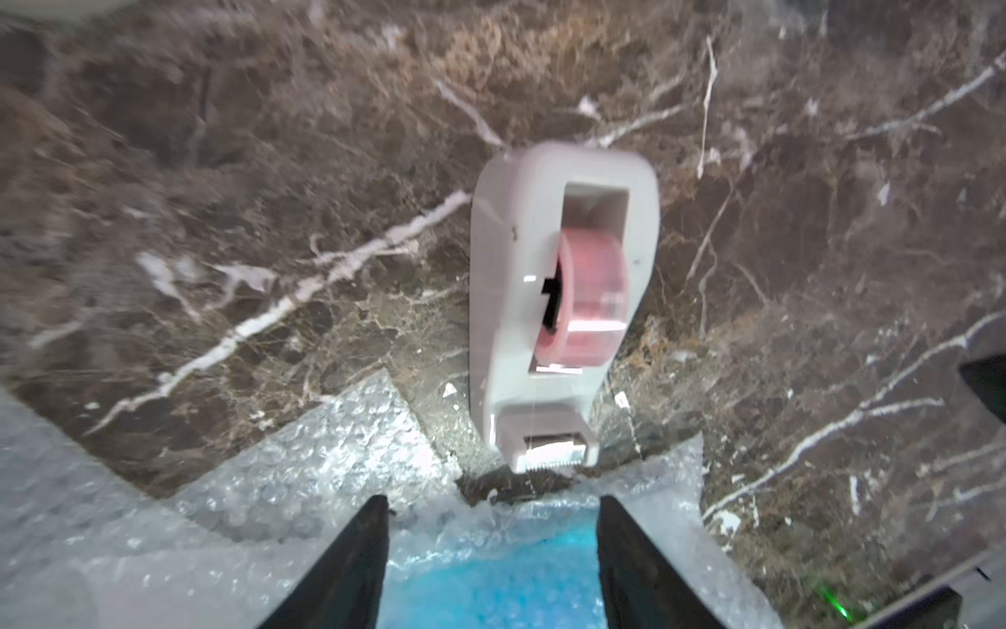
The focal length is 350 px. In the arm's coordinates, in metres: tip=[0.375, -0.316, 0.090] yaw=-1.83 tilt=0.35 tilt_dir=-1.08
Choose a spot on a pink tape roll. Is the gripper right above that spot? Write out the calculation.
Pink tape roll: at (581, 342)
Where the gripper would land: (450, 390)
Offset right in the image ≈ 0.037 m
Offset up in the image ≈ 0.036 m
Image right, in the arm's axes = (cos(yaw), sin(yaw)) = (cos(-1.83), sin(-1.83)) = (-0.256, -0.967)
Image up, in the arm's axes = (-sin(yaw), cos(yaw)) = (0.967, -0.256)
Move = offset right · image right + offset up · image up = 0.037 · (-0.256, -0.967) + 0.036 · (0.967, -0.256) = (0.025, -0.045) m
New position = tip + move = (0.375, -0.316) + (0.025, -0.045) = (0.400, -0.361) m
Length of the move = √(0.025² + (-0.045)²) = 0.051 m
Lined up (within 0.02 m)? 0.051 ≥ 0.02, so no
